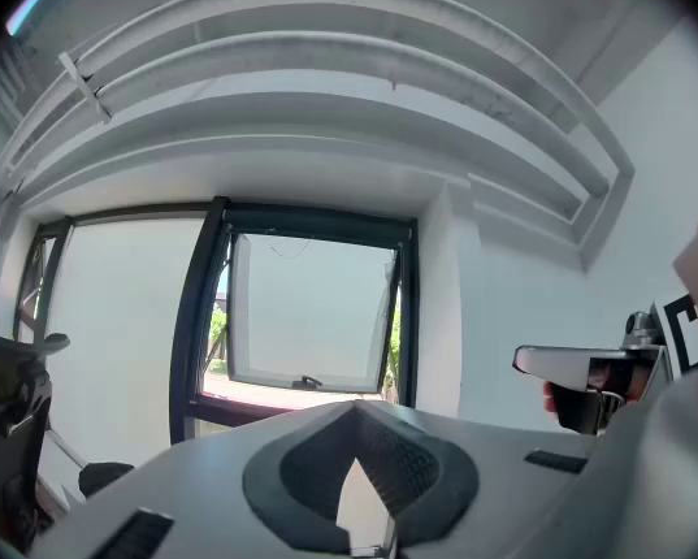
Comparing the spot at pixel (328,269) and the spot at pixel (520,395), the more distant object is the spot at pixel (328,269).
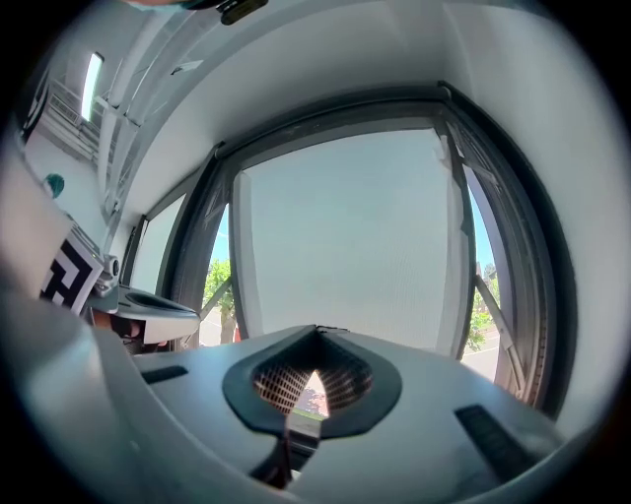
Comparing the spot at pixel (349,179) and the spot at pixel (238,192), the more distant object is the spot at pixel (238,192).
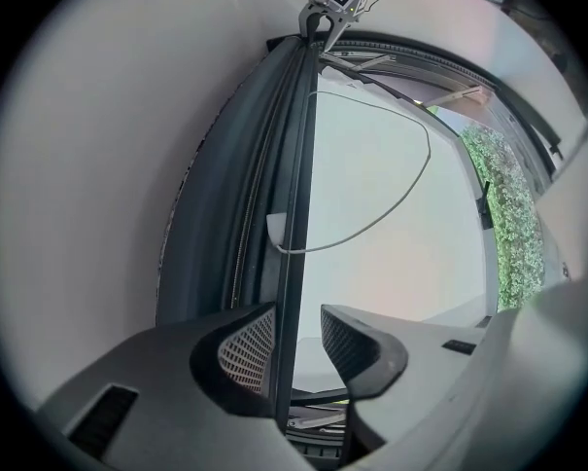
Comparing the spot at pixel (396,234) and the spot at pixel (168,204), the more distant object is the spot at pixel (396,234).
